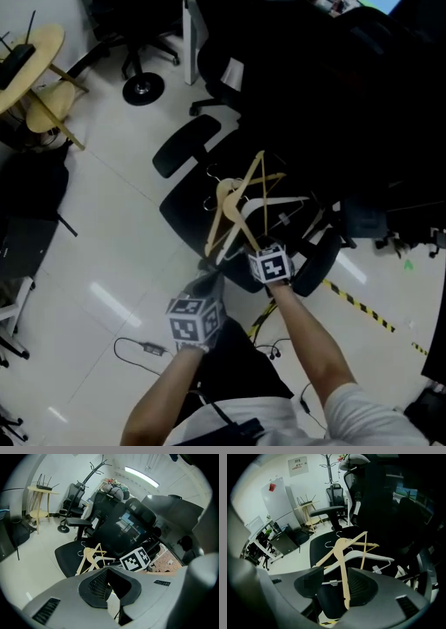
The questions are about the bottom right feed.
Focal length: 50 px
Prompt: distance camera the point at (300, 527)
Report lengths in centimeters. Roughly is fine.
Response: around 119 centimeters

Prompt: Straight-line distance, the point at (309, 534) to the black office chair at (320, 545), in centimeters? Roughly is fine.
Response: around 107 centimeters

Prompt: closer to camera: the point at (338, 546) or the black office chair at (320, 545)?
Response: the point at (338, 546)

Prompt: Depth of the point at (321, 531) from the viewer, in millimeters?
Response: around 1357 millimeters

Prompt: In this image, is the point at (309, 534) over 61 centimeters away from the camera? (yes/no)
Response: yes

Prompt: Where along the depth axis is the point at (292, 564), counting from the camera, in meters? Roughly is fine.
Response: around 0.76 meters

